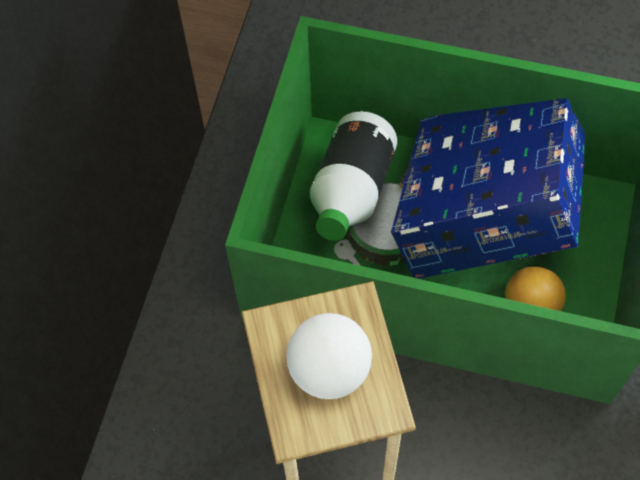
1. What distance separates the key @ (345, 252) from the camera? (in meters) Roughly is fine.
Estimated at 1.18 meters.
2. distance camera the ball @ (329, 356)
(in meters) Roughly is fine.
0.74 meters, roughly.
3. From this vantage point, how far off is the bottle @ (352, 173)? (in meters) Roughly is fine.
About 1.09 meters from the camera.
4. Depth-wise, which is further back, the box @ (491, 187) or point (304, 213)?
Point (304, 213) is further.
